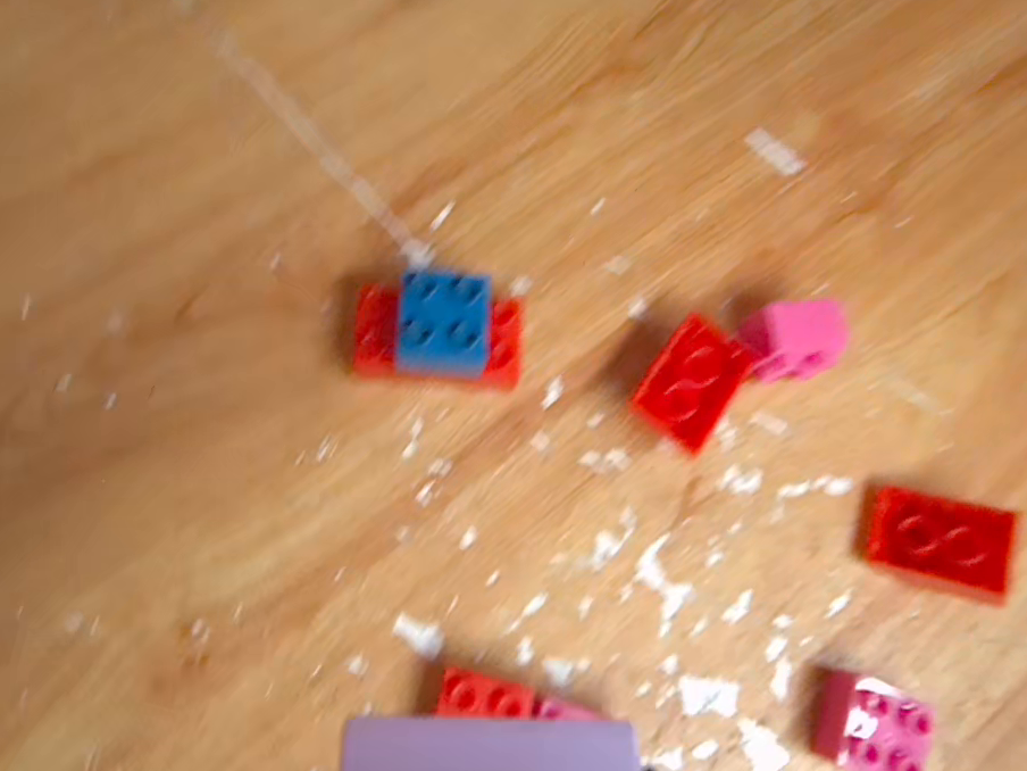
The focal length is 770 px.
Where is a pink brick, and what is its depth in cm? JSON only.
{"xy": [794, 332], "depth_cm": 29.6}
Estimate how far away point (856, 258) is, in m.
0.344
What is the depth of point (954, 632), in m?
0.308
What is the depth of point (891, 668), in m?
0.301
